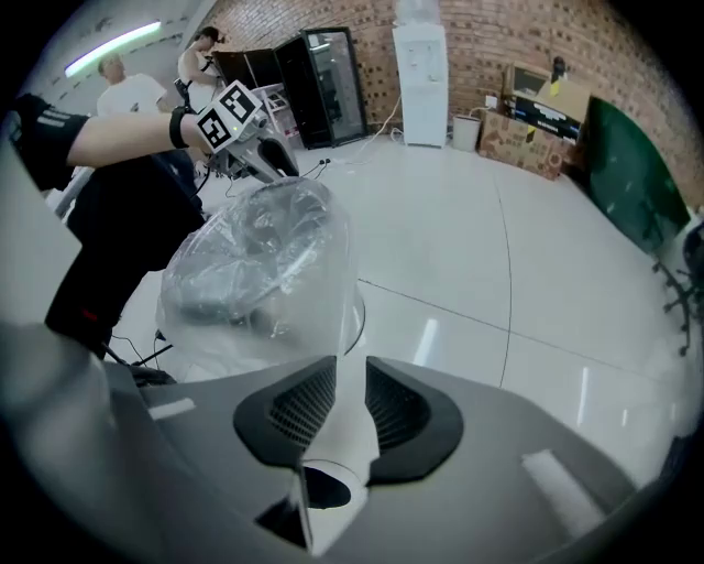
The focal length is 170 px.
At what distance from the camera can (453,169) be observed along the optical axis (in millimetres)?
742

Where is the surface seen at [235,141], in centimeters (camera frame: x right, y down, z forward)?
(-18.3, -21.2, 18.5)

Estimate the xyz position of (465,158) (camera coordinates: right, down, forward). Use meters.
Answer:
(0.737, -0.769, 0.816)

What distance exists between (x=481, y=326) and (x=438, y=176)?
74.3cm

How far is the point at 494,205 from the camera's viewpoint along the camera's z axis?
53.6 cm

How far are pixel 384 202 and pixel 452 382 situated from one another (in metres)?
0.697

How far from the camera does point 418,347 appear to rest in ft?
1.114

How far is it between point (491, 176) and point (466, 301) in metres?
0.818

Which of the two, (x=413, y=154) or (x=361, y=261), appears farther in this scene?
(x=413, y=154)

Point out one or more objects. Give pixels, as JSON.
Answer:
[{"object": "basket", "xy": [253, 259]}]

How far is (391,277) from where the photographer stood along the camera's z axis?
454mm

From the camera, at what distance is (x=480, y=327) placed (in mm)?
328

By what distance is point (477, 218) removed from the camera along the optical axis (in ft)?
1.681

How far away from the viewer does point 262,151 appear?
251 millimetres

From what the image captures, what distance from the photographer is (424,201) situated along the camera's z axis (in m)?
0.614

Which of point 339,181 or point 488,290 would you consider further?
point 339,181

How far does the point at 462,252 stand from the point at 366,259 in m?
0.297

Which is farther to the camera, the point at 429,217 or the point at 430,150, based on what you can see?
the point at 430,150
